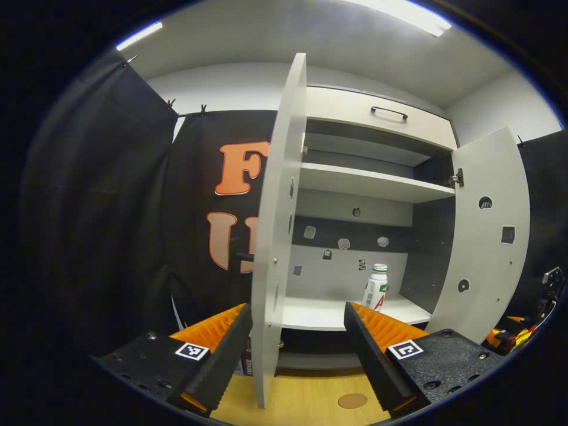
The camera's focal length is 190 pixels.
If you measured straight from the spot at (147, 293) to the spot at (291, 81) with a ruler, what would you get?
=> My estimate is 100.4 cm.
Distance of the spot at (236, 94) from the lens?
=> Approximately 102.1 cm.
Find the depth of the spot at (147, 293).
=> Depth: 63.9 cm.
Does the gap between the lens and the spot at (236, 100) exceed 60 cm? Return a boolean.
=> True
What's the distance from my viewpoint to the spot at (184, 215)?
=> Approximately 88.0 cm.
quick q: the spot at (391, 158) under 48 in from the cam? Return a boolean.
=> True
